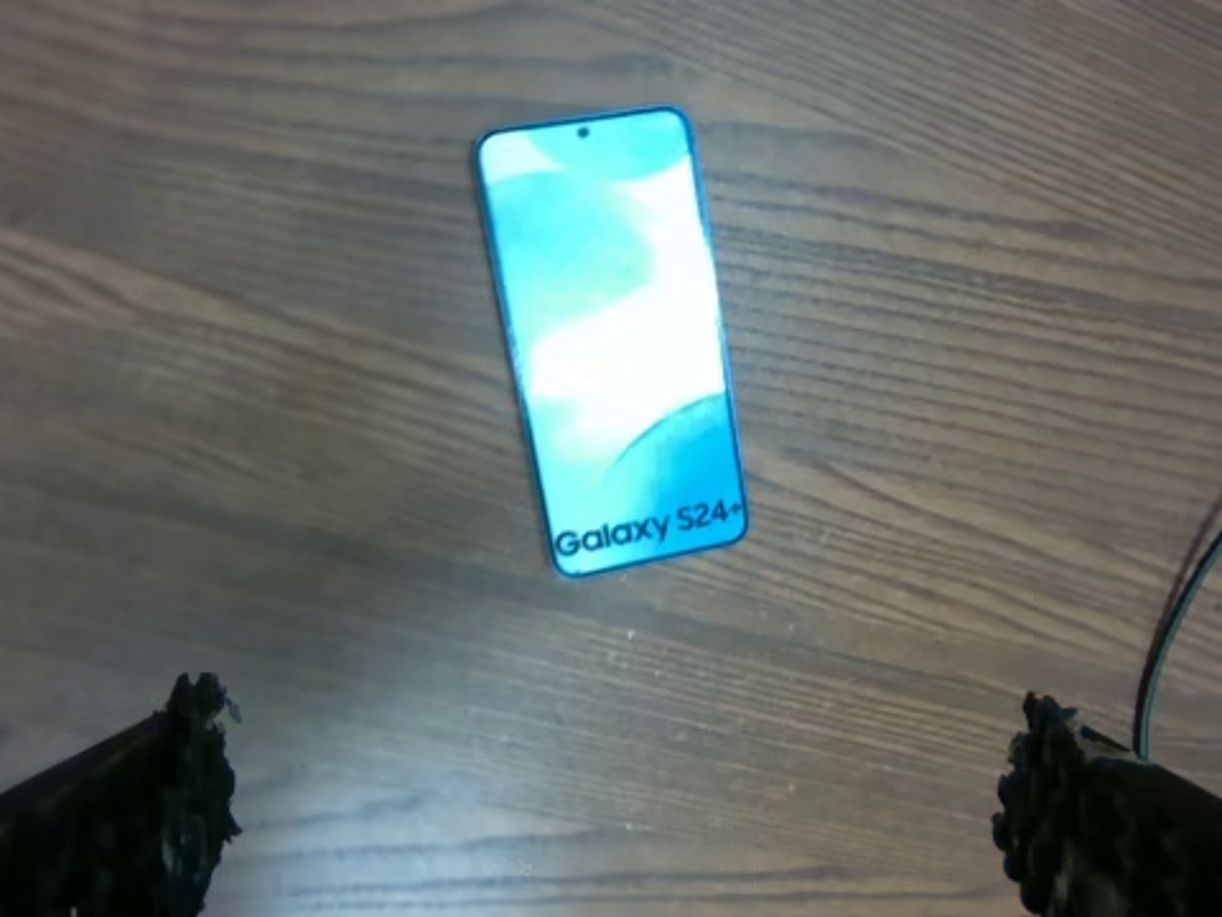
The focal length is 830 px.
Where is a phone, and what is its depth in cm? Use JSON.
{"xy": [589, 179], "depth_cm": 28.1}
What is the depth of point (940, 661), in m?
0.345
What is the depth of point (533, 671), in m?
0.312
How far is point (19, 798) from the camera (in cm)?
6.9
